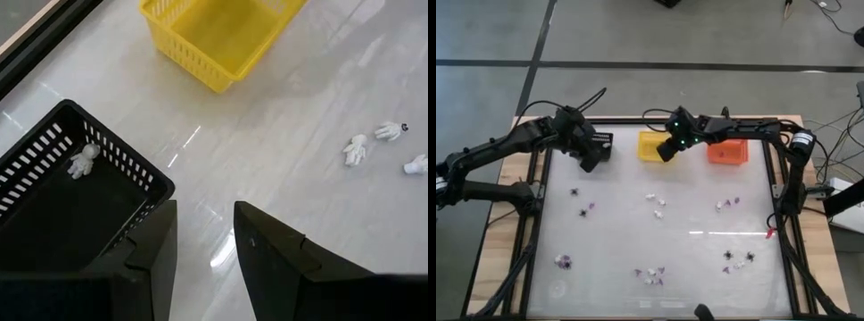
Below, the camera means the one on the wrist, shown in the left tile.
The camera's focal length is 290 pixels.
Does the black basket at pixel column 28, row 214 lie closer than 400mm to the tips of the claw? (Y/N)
Y
